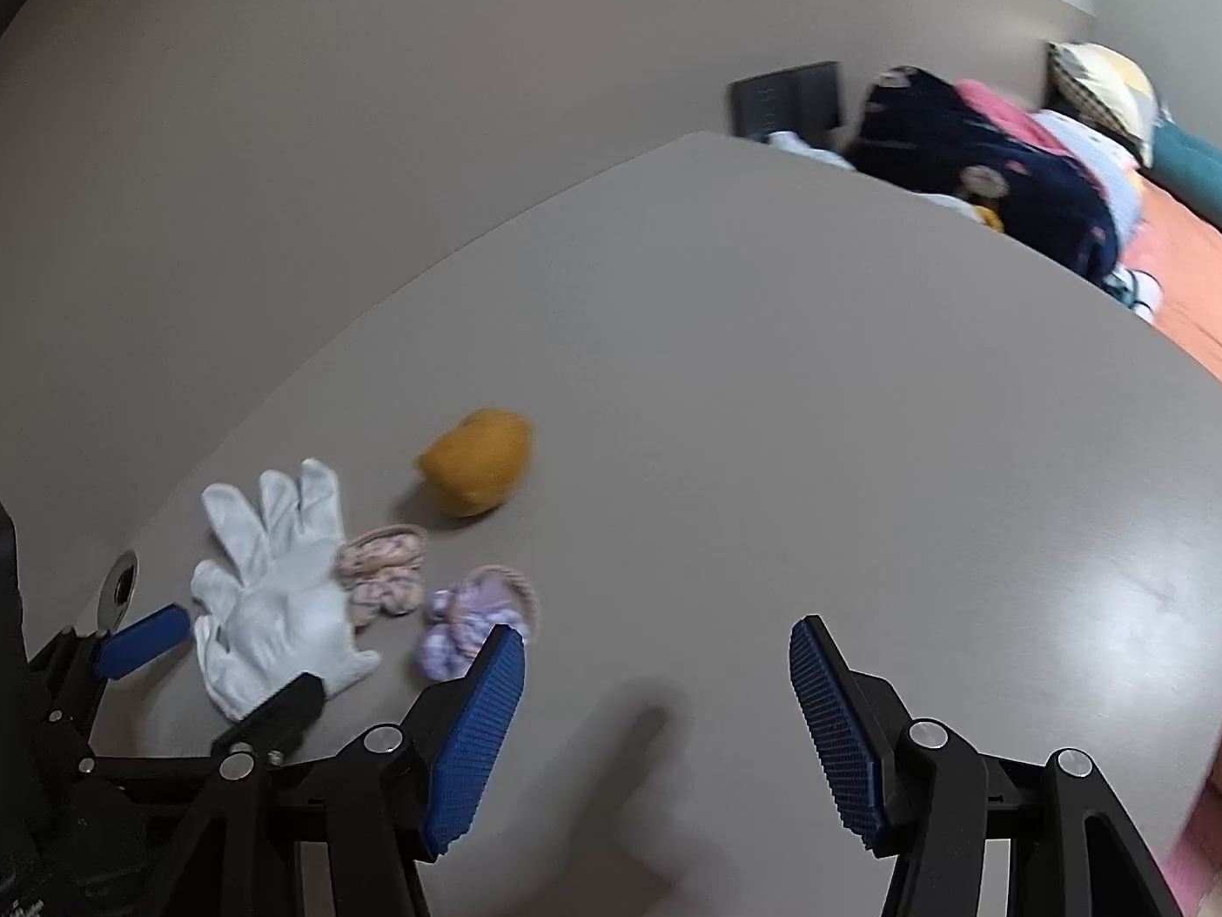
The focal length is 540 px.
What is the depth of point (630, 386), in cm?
22.8
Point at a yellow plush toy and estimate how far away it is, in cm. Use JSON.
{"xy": [474, 468], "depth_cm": 18.2}
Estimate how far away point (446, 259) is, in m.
0.326
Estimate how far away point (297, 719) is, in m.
0.136
